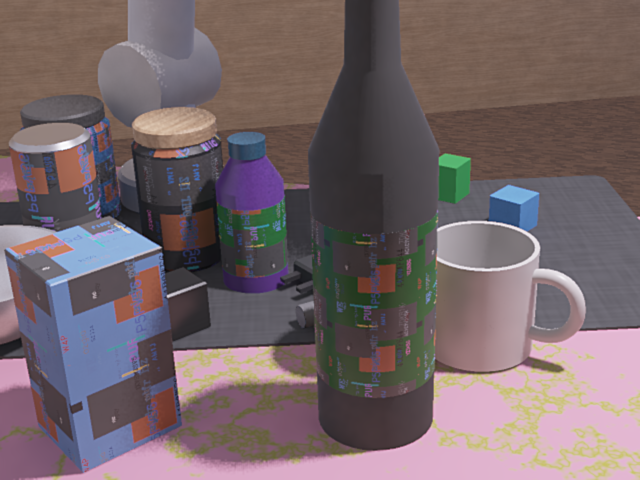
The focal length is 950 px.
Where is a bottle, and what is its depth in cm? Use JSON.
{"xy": [251, 217], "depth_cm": 75.1}
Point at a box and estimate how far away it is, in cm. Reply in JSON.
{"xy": [96, 339], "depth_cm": 55.8}
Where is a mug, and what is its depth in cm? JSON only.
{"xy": [495, 298], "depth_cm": 64.1}
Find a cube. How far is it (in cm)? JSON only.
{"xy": [514, 207], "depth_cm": 85.3}
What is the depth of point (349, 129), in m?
0.517
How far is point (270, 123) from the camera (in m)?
3.799
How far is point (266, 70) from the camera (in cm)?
370.6
